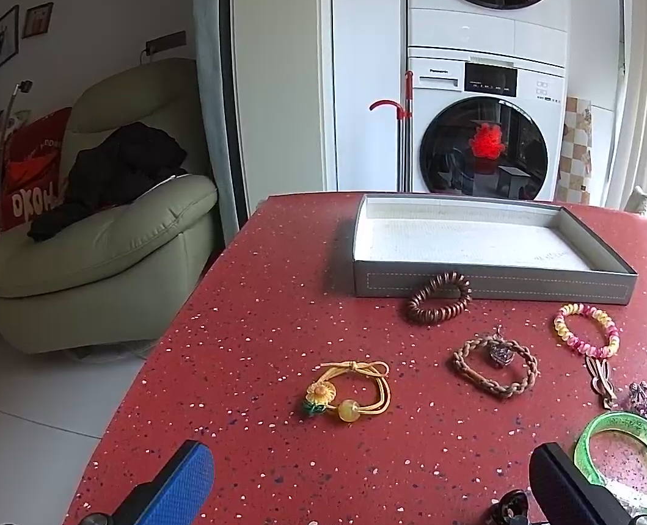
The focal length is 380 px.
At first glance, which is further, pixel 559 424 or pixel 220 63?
pixel 220 63

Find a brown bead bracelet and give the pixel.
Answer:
(439, 296)

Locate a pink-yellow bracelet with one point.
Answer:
(587, 329)

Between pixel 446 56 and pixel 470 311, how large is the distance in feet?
3.904

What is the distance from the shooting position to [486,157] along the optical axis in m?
1.287

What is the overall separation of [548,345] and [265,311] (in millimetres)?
248

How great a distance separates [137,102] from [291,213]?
1.237 m

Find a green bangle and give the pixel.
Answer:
[627,461]

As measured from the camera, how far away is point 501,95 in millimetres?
1171

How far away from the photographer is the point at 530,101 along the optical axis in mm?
1156

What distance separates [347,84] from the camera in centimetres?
129.4

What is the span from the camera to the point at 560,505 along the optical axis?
0.220 ft

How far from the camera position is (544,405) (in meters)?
0.205

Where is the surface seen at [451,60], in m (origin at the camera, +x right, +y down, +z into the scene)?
(0.419, -0.742, 1.154)

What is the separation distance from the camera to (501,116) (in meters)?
1.208

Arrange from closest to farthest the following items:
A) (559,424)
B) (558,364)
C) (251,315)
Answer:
(559,424)
(558,364)
(251,315)

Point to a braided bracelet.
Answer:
[495, 366]

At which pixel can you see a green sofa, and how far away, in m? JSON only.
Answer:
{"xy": [109, 235], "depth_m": 0.922}

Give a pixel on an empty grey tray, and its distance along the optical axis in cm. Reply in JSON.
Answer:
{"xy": [494, 284], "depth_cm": 31.3}

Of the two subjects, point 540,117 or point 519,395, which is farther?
point 540,117

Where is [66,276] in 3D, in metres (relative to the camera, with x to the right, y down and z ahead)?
(-0.771, 0.000, 0.944)

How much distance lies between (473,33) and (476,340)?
1.283m

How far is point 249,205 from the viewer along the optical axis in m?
1.230
